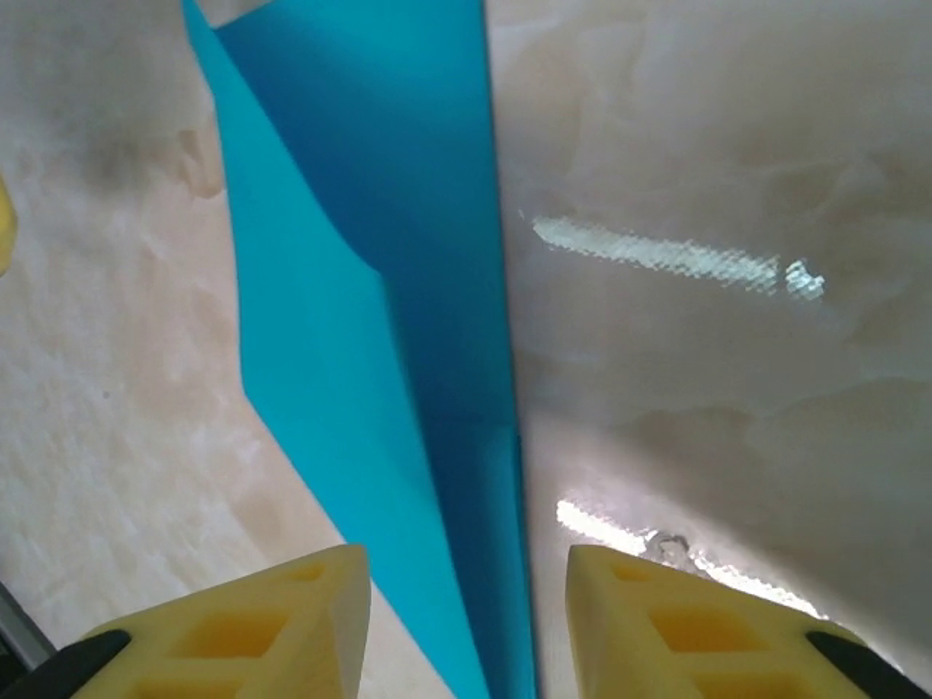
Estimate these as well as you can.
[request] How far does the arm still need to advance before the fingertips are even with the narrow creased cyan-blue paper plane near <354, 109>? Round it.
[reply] 8cm.
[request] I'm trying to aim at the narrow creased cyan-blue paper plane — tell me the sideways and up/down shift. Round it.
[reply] 3cm left; 7cm up.
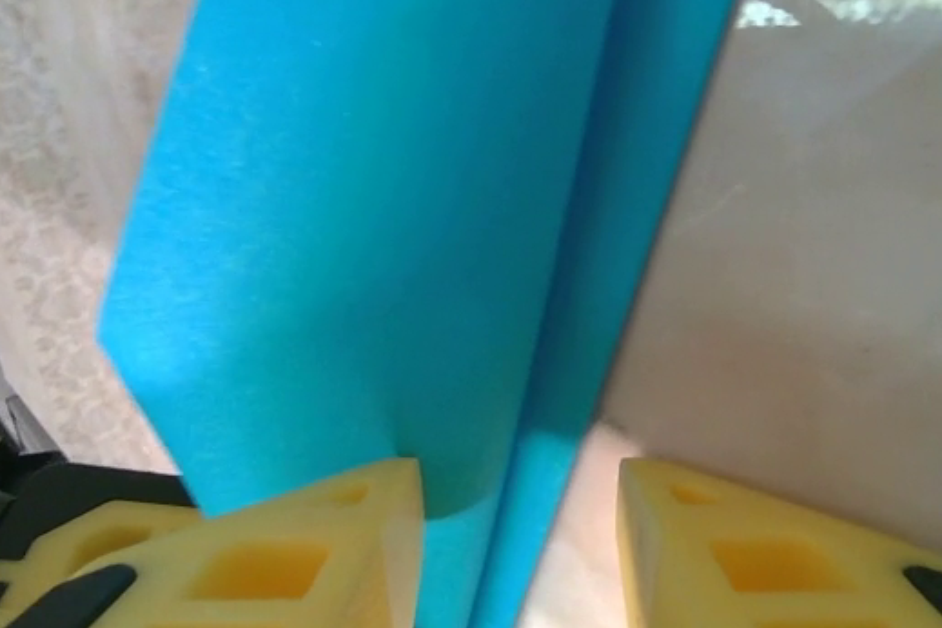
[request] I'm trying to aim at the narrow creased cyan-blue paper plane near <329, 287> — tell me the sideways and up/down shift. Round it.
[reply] 2cm left; 3cm up.
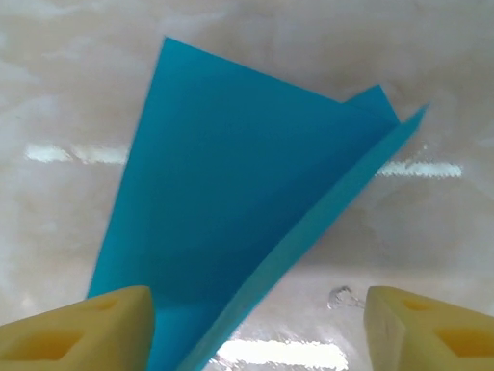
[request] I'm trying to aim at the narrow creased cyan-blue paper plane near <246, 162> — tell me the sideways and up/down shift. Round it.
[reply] 0cm left; 2cm up.
